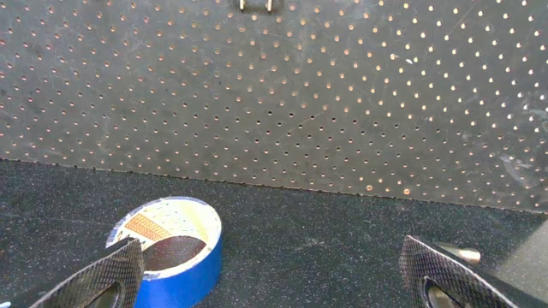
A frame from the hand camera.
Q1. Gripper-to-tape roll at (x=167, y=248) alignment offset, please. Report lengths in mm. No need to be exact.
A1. Move 107 mm to the left and 139 mm down to align with the tape roll at (x=167, y=248).

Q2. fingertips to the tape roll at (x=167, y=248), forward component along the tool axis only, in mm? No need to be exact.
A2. 127 mm in the pointing direction.

